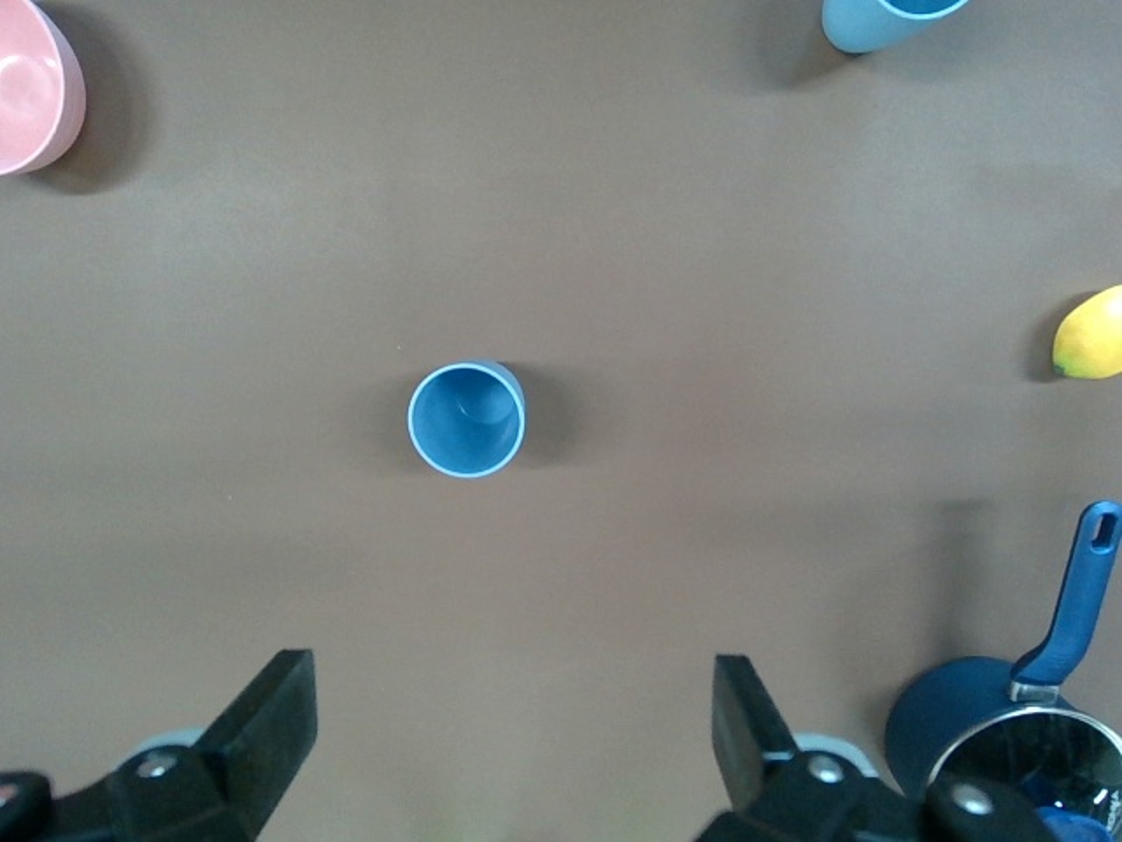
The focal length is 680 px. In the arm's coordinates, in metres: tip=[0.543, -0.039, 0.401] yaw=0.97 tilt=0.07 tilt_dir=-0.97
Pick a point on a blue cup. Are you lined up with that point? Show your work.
Blue cup: pixel (468, 404)
Spot straight below the gripper: (560, 407)
Offset right in the image ≈ -0.074 m
Offset up in the image ≈ 0.004 m
Image right, in the arm's axes = (cos(yaw), sin(yaw)) = (cos(0.97), sin(0.97)) = (0.565, 0.825)
Image up, in the arm's axes = (-sin(yaw), cos(yaw)) = (-0.825, 0.565)
Move = offset right × image right + offset up × image up = -0.074 × (0.565, 0.825) + 0.004 × (-0.825, 0.565) = (-0.045, -0.059) m
New position = tip + move = (0.543, -0.039) + (-0.045, -0.059) = (0.498, -0.098) m
Distance to move = √((-0.045)² + (-0.059)²) = 0.074 m
Lined up (within 0.02 m)? 0.074 ≥ 0.02, so no
